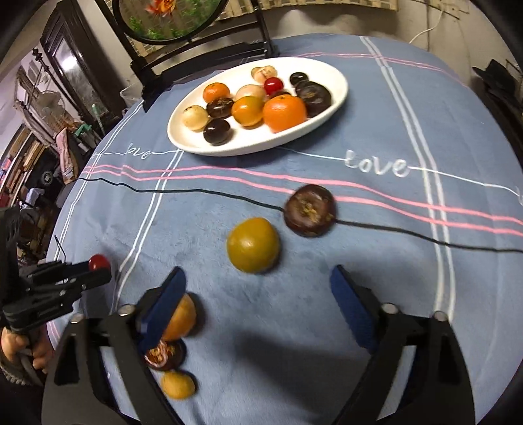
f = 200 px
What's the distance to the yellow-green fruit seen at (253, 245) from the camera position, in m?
about 0.134 m
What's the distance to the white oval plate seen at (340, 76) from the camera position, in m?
about 0.205 m
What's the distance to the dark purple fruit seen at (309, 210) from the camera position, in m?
about 0.148 m
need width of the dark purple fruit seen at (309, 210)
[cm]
about 3.9 cm
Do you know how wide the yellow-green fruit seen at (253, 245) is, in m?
about 0.040 m
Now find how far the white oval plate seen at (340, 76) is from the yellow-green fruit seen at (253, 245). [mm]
about 242 mm
